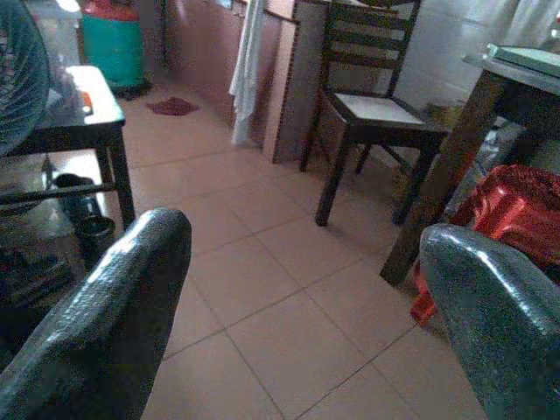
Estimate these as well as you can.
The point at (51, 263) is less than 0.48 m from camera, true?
No.

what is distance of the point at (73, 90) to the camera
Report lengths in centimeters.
About 73.9 cm from the camera.

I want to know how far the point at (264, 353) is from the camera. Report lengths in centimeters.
It's about 87.1 cm away.

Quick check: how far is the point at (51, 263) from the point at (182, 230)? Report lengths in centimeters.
Just about 101.7 cm.

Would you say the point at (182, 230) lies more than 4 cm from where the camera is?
Yes.

